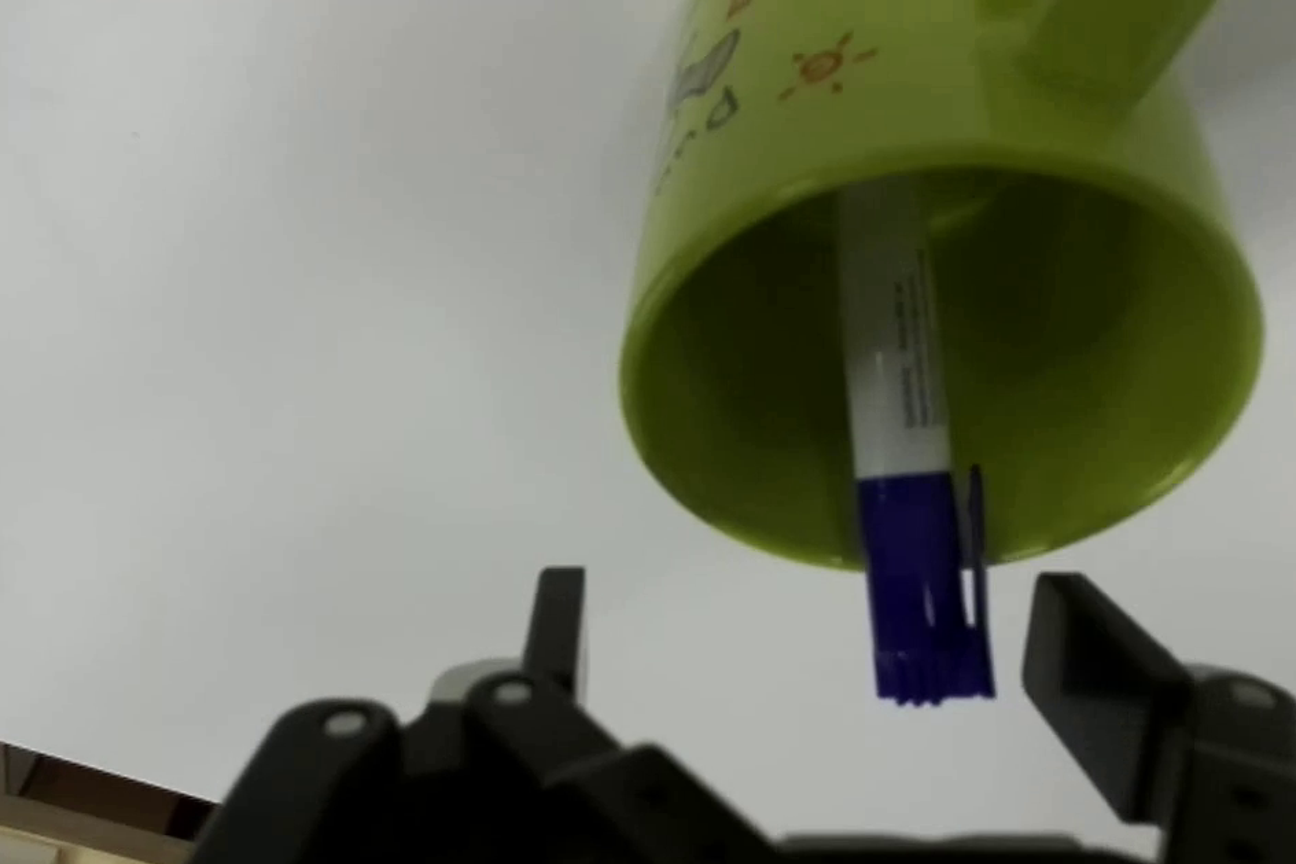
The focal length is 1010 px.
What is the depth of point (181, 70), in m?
0.22
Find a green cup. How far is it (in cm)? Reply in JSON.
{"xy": [1063, 330], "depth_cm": 18.5}
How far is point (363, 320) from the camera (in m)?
0.28
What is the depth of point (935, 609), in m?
0.16
